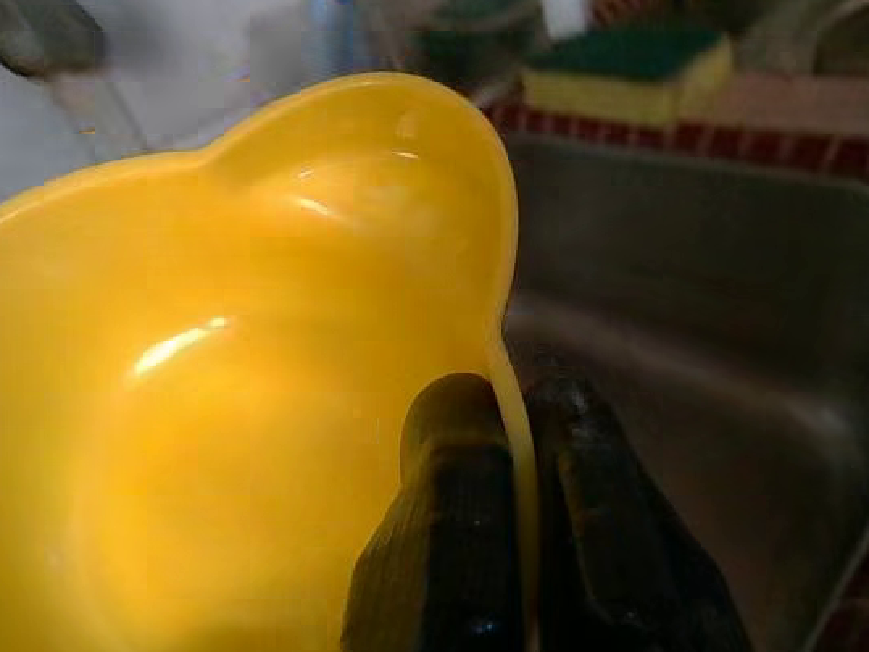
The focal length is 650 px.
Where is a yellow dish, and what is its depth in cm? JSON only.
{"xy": [192, 341], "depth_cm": 14.8}
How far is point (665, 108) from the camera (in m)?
0.34
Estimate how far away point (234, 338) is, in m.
0.15
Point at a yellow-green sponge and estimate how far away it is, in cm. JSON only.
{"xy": [626, 75], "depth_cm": 34.4}
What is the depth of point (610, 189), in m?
0.38
